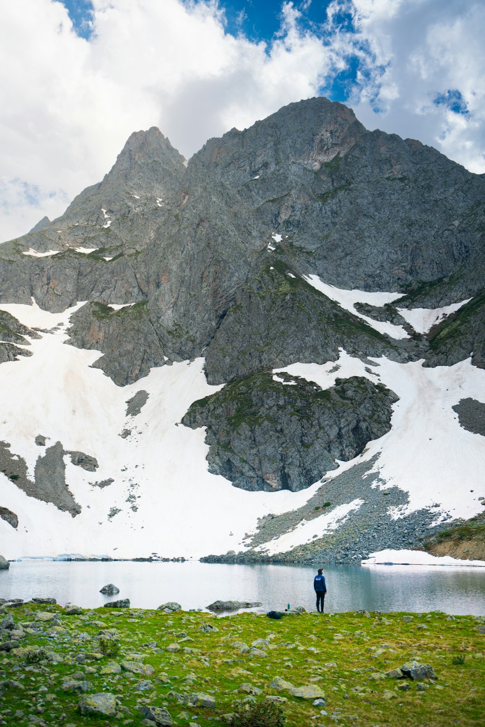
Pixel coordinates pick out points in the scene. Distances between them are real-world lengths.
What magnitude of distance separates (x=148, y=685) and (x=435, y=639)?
11.5m

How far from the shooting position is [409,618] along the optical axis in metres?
23.4

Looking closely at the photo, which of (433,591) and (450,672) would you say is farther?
(433,591)

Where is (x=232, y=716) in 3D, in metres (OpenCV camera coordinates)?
(-0.20, 7.00, 9.97)

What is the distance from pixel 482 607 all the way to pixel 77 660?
72.9 ft

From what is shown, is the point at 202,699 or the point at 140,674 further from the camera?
the point at 140,674

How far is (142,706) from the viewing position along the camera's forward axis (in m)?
10.5

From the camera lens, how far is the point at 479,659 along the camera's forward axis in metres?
15.2

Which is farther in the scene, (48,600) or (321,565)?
(321,565)

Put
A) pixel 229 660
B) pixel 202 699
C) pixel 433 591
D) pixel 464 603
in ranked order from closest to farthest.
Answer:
pixel 202 699
pixel 229 660
pixel 464 603
pixel 433 591

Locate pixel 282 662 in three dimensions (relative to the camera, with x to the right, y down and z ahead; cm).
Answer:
(127, 941, 1582)

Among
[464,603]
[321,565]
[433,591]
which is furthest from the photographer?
[321,565]

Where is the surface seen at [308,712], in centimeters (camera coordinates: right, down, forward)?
(142, 752, 1081)

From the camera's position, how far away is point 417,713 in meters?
10.9

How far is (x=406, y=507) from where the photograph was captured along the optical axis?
76.9 m

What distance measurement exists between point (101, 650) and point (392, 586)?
29420mm

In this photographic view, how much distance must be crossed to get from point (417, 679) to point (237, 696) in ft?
16.7

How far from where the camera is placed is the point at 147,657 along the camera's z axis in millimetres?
15517

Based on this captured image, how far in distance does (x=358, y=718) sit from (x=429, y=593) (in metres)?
26.9

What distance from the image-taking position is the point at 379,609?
2817 cm

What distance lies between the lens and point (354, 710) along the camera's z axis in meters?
11.1

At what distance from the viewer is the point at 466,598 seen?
30556 millimetres

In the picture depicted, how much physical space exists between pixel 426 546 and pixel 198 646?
178 ft
